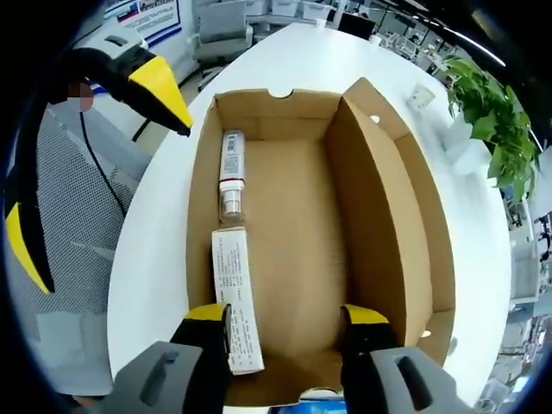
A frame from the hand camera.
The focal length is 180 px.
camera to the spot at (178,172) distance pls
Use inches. 8.6 in
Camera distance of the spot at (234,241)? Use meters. 0.136 m
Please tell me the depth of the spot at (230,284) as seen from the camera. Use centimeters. 12.3 cm
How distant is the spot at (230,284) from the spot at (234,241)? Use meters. 0.033 m
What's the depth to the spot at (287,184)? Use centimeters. 22.6 cm
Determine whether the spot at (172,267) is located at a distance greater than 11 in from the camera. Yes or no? no
